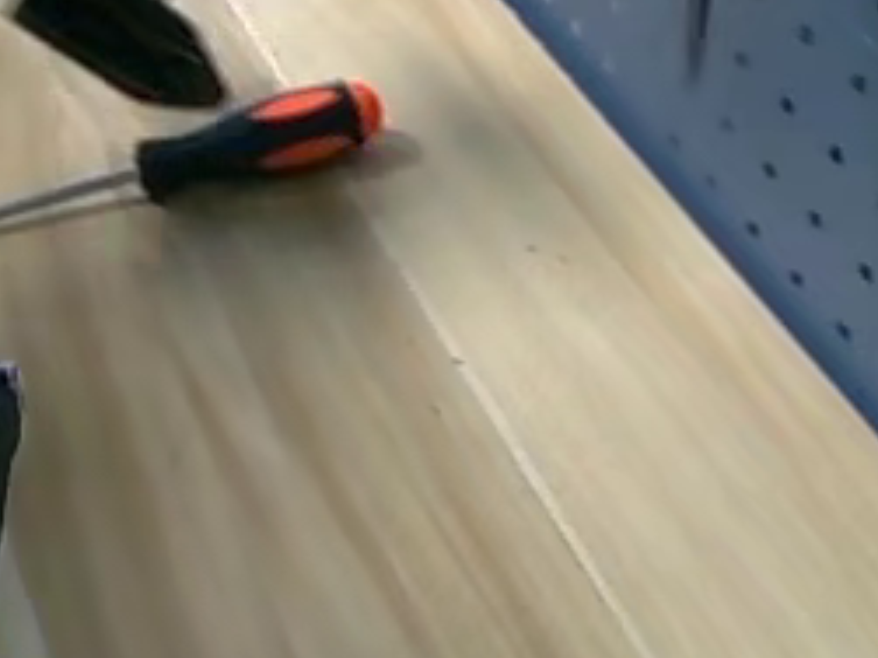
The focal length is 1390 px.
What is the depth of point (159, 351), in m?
0.418
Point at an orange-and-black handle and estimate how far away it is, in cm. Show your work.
Pixel: (288, 134)
Opposite edges: (139, 170), (380, 110)
Size in pixels = √((380 - 139)² + (170 - 110)²) = 248 px
Physical size ≈ 8.6 cm
Depth = focal length × physical size / size in pixels = 1390 × 8.6 / 248 = 48.2 cm
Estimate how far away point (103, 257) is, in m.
0.449
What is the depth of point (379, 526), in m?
0.371
